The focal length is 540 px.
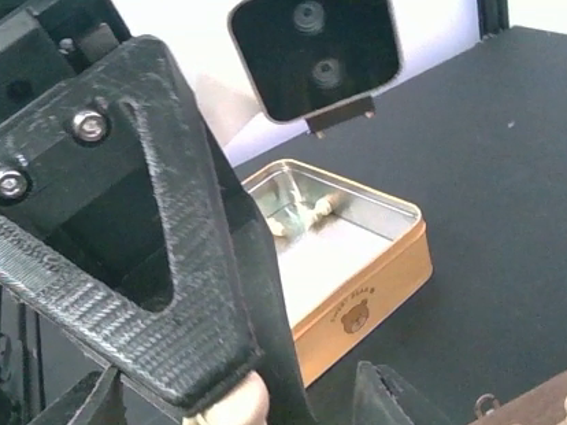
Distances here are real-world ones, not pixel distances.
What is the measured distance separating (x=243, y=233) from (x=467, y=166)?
17.36 inches

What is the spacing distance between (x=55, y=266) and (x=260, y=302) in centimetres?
4.9

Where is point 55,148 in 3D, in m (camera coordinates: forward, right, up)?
(0.109, -0.048, 0.014)

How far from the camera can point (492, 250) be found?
44.1cm

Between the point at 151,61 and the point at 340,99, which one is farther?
the point at 340,99

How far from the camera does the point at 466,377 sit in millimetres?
357

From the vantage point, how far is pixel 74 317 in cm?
8.9

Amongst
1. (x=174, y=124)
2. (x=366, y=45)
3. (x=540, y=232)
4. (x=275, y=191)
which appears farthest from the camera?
(x=275, y=191)

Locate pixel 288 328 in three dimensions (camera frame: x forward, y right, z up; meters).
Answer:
(0.121, 0.001, -0.026)

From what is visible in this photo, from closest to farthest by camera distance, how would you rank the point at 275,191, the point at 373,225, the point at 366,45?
the point at 366,45 → the point at 373,225 → the point at 275,191

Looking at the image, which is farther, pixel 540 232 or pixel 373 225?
pixel 373 225

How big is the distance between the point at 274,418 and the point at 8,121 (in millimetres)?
84

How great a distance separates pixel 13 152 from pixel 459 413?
31.4 cm

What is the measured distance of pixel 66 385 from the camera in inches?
17.61

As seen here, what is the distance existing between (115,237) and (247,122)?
0.182ft

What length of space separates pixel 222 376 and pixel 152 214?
0.214ft

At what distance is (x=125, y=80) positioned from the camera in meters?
0.113

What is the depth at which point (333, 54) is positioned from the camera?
149mm

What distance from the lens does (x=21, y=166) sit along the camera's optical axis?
0.351ft

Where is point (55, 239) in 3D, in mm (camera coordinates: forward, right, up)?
(121, -54, -6)

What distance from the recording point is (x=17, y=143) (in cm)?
10.9

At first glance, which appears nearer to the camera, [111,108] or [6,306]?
[111,108]

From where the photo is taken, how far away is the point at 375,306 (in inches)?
15.96
